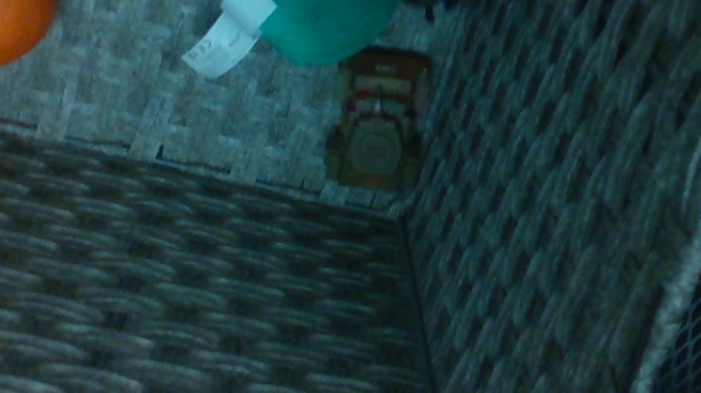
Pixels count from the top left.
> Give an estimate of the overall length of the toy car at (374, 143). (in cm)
Roughly 7.6 cm
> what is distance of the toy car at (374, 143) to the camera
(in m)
Roughly 0.569 m
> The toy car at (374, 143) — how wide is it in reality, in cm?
Roughly 4.2 cm
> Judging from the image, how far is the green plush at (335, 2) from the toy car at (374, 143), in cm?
Roughly 8.7 cm
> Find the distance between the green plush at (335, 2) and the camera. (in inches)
Roughly 20.7 in
